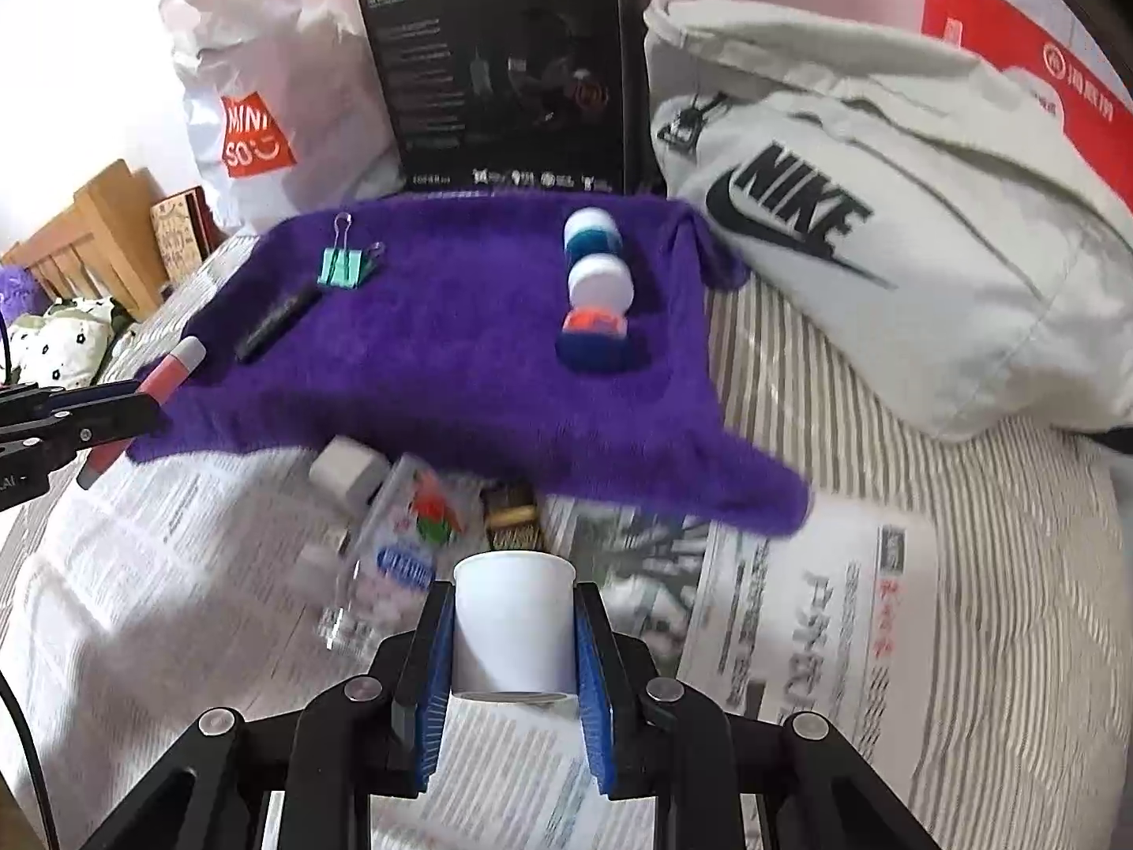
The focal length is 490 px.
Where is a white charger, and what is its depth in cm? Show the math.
Pixel: (347, 474)
Endpoints: (331, 500), (363, 445)
Size in pixels = sqrt((363 - 331)^2 + (500 - 445)^2) = 64 px
True size: about 2.8 cm
Depth = focal length * true size / size in pixels = 490 * 2.8 / 64 = 21.4 cm
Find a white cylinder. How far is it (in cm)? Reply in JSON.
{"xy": [514, 616], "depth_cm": 10.0}
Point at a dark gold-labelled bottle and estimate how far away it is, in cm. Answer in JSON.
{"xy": [514, 517], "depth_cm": 20.1}
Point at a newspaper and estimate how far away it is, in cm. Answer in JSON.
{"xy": [804, 608], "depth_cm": 16.7}
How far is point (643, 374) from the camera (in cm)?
24.1
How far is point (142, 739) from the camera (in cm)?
15.7
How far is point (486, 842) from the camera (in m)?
0.133
